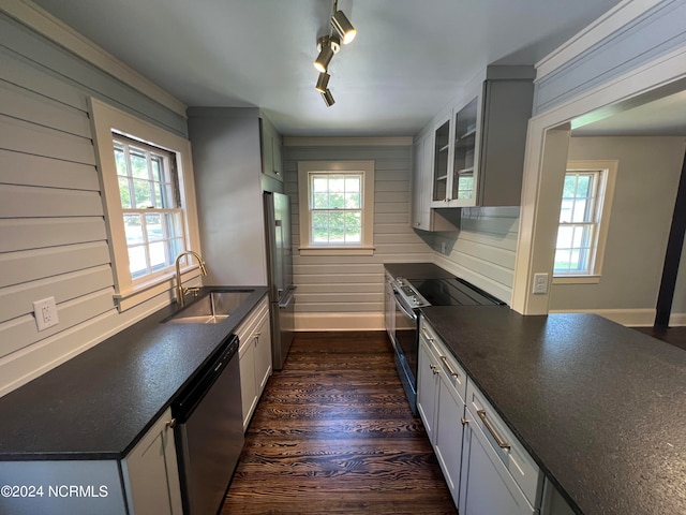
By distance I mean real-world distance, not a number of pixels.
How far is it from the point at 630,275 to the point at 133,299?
5319 mm

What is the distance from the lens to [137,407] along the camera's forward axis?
1.02m

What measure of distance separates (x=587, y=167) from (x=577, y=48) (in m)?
2.76

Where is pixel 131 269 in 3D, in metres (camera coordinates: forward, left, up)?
(1.84, 1.39, -0.08)

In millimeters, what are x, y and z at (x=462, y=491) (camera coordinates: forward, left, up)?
(1373, -585, -1147)

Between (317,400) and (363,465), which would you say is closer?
(363,465)

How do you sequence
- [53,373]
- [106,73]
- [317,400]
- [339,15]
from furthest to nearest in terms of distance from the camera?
[317,400]
[106,73]
[53,373]
[339,15]

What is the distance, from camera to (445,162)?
8.29 feet

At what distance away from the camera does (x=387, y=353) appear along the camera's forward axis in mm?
3227

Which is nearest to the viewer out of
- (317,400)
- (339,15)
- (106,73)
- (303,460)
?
(339,15)

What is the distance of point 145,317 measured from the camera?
1.84m

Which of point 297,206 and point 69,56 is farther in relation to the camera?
point 297,206

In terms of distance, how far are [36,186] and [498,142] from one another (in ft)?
7.83

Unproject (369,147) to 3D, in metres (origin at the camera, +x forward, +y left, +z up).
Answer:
(3.51, -0.33, 1.37)

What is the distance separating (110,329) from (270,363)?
1.42 m

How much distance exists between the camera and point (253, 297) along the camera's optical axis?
7.53ft

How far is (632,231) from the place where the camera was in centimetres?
353

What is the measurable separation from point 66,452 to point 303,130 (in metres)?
3.08

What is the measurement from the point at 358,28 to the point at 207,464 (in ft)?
7.14

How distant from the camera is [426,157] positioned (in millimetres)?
2939

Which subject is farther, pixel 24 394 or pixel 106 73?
pixel 106 73

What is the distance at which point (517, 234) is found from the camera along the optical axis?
6.16 feet

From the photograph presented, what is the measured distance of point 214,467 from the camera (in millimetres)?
1414
